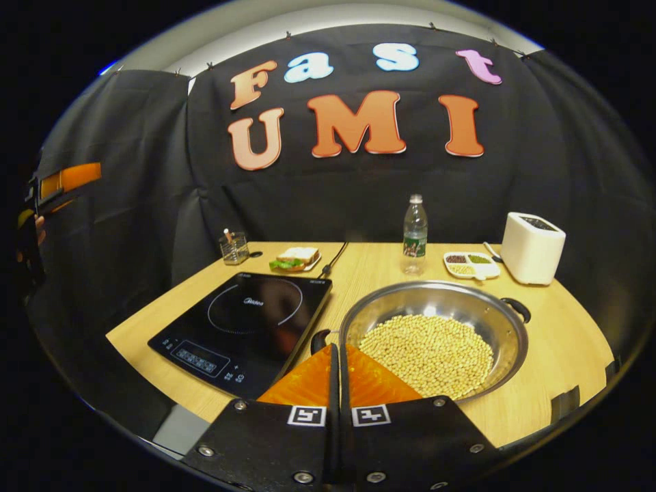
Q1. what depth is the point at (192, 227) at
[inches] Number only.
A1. 39.3

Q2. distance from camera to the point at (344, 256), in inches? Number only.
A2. 29.4

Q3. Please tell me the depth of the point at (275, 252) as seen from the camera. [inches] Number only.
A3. 32.6

